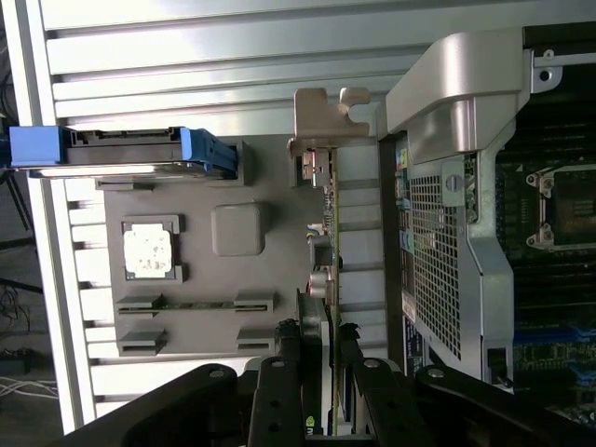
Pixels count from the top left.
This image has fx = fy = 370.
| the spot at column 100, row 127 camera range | 0.350 m |
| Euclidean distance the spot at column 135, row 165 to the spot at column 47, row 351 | 1.376 m |
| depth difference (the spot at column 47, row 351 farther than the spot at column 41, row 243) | 0.886 m |
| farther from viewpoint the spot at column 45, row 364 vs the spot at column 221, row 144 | The spot at column 45, row 364 |
